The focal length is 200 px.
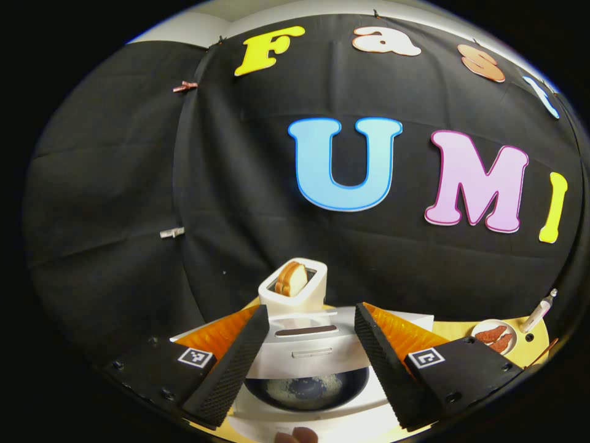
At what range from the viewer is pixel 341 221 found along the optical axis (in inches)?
21.46

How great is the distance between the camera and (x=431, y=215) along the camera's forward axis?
1.437 ft

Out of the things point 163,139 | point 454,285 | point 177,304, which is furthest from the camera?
point 177,304

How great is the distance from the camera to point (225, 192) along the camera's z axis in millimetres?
643

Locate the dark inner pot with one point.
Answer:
(306,390)

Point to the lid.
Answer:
(308, 345)

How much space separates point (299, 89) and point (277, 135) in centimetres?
18.7

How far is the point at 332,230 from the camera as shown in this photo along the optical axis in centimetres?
56.3

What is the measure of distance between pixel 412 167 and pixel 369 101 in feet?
0.782

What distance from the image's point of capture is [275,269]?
67.4cm

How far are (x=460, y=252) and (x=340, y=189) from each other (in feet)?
1.407

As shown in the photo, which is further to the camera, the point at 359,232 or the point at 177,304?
the point at 177,304

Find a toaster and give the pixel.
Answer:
(292, 287)

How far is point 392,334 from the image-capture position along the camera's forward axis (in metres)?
0.090

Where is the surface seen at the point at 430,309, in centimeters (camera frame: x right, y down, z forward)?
(46.8, 34.8, 50.1)

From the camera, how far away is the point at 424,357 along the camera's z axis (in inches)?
2.12

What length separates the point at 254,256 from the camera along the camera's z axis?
2.282 feet

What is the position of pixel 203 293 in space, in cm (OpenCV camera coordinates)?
(-42.9, 37.3, 78.6)

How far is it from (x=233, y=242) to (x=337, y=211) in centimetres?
39.7

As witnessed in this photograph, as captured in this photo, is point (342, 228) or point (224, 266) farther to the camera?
point (224, 266)
